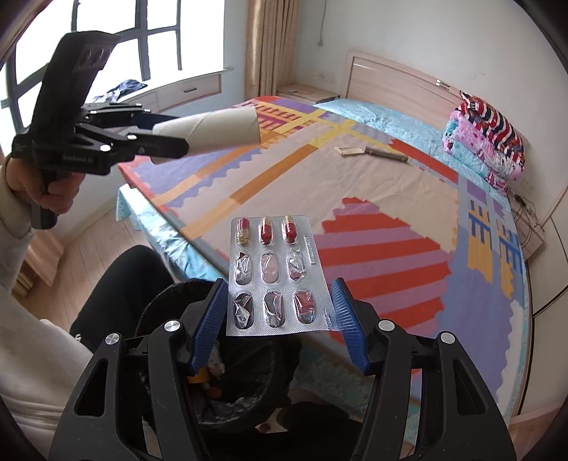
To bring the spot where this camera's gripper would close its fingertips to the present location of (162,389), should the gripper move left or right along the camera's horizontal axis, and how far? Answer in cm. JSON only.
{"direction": "left", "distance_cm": 3.6}

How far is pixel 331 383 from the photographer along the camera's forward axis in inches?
13.96

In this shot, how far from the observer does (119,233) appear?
3.623ft

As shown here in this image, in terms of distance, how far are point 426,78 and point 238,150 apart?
1.839 metres

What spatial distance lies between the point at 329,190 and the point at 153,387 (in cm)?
29.9

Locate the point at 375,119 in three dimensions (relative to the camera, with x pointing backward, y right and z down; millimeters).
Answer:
(-1308, 654, -799)

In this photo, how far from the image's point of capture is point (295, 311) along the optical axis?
0.113m

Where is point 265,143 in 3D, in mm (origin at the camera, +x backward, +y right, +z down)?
(-383, -35, -166)

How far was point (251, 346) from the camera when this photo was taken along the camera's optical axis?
306 millimetres

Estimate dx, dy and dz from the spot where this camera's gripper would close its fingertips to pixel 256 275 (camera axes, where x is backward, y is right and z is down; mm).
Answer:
(-1, -17, -10)

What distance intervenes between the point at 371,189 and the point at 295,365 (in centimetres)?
30.0

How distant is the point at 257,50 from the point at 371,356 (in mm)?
1955

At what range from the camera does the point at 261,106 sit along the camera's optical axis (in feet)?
1.688

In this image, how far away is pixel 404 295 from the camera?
0.665 ft

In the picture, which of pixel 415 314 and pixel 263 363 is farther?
pixel 263 363

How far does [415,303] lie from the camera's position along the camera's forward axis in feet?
0.644

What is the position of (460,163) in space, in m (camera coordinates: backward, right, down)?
(-1.041, 1.173, -0.455)

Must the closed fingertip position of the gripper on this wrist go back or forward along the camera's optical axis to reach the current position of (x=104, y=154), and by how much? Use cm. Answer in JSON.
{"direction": "back", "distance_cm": 3.3}

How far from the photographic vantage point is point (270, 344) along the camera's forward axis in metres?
0.264

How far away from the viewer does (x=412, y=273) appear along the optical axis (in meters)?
0.220

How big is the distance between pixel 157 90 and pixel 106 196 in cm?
82.3

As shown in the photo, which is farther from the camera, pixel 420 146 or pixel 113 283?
pixel 420 146

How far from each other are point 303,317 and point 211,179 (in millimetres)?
263

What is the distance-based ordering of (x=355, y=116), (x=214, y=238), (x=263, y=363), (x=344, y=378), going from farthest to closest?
(x=355, y=116)
(x=344, y=378)
(x=263, y=363)
(x=214, y=238)

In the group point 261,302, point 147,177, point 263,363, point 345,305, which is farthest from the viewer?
point 147,177

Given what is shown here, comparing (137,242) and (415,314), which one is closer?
(415,314)

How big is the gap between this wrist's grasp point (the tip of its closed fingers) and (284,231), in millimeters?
43
